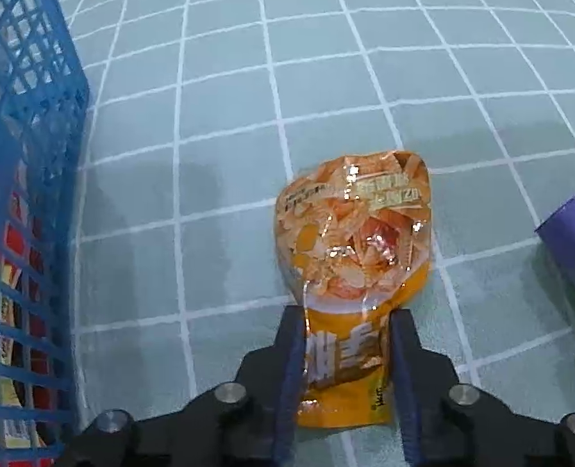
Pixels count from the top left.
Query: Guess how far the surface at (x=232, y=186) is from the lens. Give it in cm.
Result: 15.8 cm.
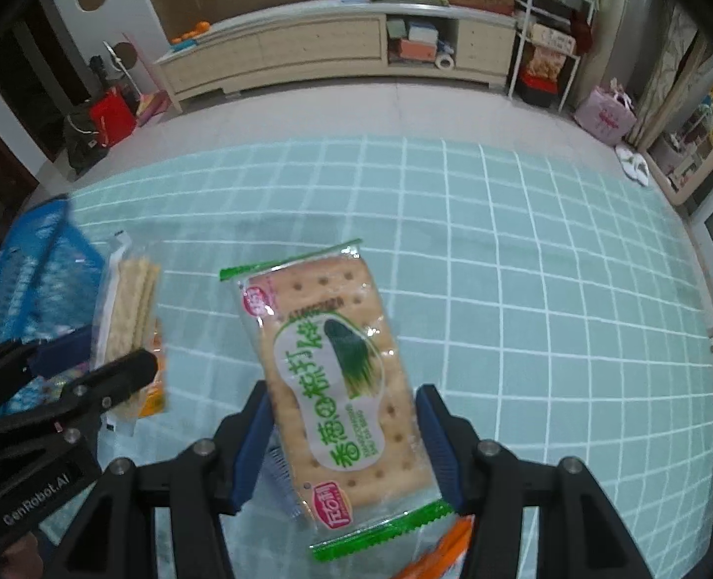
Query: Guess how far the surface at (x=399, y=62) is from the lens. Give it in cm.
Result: 109.8 cm.
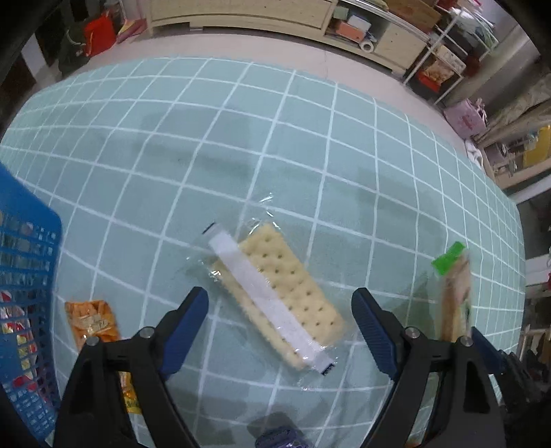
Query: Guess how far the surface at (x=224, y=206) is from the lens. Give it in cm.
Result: 11.9 cm.
